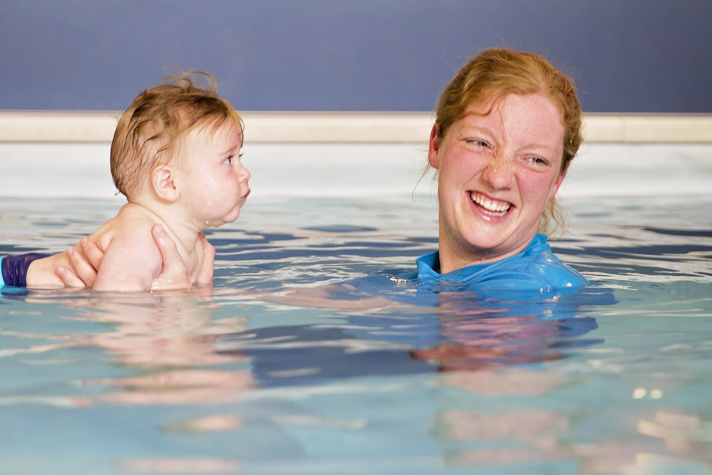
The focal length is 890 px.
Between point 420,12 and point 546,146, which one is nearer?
point 546,146

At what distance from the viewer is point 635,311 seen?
207cm

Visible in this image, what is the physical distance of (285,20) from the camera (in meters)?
7.55

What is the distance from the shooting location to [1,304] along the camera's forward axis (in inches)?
80.9

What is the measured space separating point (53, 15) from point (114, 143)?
17.3ft

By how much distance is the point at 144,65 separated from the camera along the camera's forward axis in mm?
7376

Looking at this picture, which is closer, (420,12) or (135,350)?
(135,350)

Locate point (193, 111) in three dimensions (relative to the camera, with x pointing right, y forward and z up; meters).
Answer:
(-0.45, 2.47, 0.35)

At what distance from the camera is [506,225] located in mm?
2223

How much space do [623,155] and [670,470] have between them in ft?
14.3

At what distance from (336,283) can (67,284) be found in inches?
28.7

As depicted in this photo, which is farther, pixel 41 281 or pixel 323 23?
pixel 323 23

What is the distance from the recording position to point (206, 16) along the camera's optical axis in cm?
747

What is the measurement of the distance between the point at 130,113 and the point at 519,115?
110 centimetres

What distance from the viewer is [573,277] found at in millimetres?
2274

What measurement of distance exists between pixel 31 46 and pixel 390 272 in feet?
18.3

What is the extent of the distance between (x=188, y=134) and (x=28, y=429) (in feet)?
4.68

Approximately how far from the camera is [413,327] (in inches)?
72.5

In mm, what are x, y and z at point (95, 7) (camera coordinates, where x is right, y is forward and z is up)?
(-2157, 7319, 1907)

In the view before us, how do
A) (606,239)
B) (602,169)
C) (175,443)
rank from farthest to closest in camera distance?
(602,169), (606,239), (175,443)

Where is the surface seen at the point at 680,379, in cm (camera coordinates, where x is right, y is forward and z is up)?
(52, 144, -23)

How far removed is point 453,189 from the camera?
2282mm

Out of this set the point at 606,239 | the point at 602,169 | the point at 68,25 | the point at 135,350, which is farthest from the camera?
the point at 68,25
